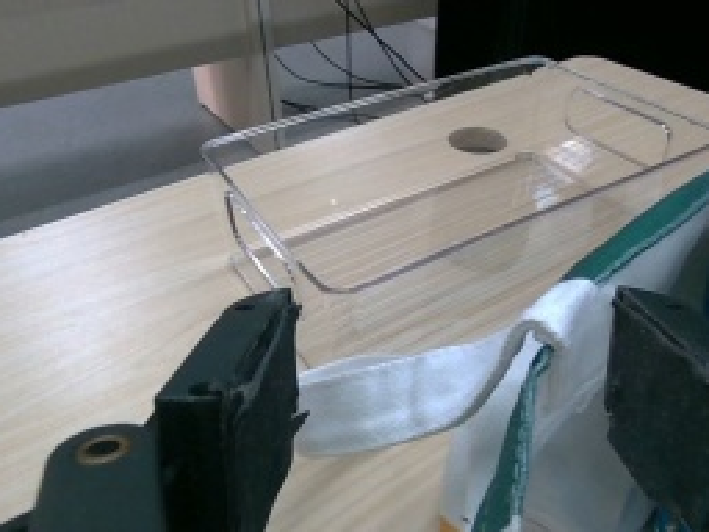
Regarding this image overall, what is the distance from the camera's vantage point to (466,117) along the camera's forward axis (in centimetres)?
53.2

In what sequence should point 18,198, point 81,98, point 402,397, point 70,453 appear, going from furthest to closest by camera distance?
point 81,98
point 18,198
point 402,397
point 70,453

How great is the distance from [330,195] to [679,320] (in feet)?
1.19

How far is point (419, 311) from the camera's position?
334 mm

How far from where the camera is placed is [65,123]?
6.610 feet

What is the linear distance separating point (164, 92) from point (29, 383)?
6.767 ft

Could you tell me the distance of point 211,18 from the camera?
1494 millimetres

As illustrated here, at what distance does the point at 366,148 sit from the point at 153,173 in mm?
1382

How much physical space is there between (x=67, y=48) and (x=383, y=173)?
3.819 feet

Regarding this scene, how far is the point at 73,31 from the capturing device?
1346mm

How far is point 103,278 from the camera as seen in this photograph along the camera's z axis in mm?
372

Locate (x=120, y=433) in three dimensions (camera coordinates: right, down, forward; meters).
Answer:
(-0.026, 0.019, 0.069)

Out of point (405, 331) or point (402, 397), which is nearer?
point (402, 397)

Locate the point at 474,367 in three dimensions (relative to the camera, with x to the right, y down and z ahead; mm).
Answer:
(31, 26, 153)

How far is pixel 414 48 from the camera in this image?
6.645 feet

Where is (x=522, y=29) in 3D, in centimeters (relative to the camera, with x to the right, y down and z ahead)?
(36.8, -51.8, 130.9)

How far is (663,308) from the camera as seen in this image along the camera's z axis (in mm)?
90

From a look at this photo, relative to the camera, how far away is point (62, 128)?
1978 millimetres

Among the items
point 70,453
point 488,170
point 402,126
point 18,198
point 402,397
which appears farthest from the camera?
point 18,198

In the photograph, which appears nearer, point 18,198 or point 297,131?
point 297,131

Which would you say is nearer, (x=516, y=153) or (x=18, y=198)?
(x=516, y=153)

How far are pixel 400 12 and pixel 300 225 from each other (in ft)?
5.07

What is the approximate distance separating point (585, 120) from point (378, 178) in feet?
0.68
